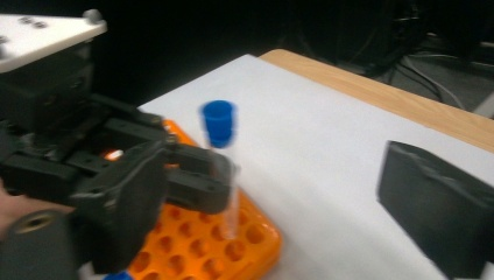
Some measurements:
The longest side of the blue cap seen at x=218, y=109 is approximately 2.3 cm.
Of the blue cap seen at x=218, y=109 and the orange rack, the one with the larger depth is the orange rack.
The real width of the blue cap seen at x=218, y=109 is roughly 1.3 cm.
